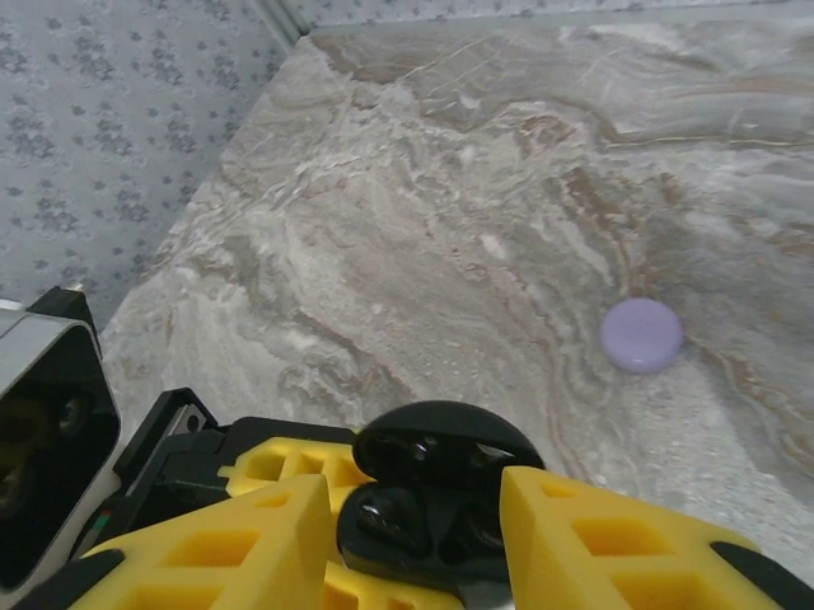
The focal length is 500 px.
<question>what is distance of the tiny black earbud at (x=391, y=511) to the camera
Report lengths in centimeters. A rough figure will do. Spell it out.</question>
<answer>twelve centimetres</answer>
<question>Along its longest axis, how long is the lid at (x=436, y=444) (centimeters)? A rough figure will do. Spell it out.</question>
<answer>four centimetres</answer>
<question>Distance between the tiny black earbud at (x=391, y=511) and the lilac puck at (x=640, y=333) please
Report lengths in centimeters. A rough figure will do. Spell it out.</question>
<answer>twenty-five centimetres</answer>
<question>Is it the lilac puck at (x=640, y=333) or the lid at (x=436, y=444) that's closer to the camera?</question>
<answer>the lid</answer>
